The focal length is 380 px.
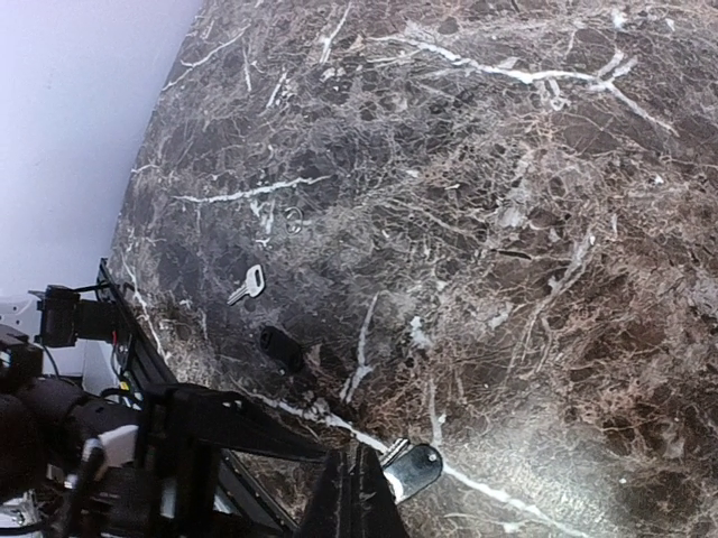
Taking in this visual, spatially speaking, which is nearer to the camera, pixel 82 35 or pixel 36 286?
pixel 82 35

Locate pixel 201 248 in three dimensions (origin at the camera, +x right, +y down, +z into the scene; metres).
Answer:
(-0.152, -0.022, 0.378)

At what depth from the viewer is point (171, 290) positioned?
16.27 inches

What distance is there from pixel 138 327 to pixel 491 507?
0.480 m

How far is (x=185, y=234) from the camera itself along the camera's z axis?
0.407 meters

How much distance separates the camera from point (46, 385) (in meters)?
0.192

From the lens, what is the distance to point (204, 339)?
1.139 feet

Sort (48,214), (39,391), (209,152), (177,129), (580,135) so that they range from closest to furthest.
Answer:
(580,135) → (39,391) → (209,152) → (177,129) → (48,214)

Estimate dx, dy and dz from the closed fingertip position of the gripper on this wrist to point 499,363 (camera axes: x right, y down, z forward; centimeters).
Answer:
(7.3, -0.6, 8.0)

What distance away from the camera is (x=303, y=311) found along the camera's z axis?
26.5cm

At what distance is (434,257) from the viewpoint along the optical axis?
20.6cm

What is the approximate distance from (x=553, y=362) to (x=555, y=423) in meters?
0.029

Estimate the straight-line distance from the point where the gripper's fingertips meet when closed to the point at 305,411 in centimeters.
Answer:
16.5

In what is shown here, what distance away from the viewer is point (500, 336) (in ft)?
0.576

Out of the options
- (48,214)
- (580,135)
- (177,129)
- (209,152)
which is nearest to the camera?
(580,135)

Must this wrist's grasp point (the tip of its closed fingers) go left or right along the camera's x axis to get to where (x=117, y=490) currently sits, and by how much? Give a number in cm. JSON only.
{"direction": "left", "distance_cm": 7.9}

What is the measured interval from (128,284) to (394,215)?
474mm

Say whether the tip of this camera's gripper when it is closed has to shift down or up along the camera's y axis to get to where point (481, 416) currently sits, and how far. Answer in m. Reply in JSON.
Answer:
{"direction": "down", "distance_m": 0.021}

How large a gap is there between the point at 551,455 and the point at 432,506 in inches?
2.84

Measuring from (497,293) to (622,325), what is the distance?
0.064m

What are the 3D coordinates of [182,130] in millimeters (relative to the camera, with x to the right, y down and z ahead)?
(-232, -195, 480)

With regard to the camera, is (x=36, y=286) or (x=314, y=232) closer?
(x=314, y=232)

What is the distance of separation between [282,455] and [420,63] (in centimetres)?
25.2

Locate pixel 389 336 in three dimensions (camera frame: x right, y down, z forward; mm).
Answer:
(24, 38, 217)

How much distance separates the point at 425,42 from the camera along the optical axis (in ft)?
0.758

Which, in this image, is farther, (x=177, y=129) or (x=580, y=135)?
(x=177, y=129)

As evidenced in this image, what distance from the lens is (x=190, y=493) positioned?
169 millimetres
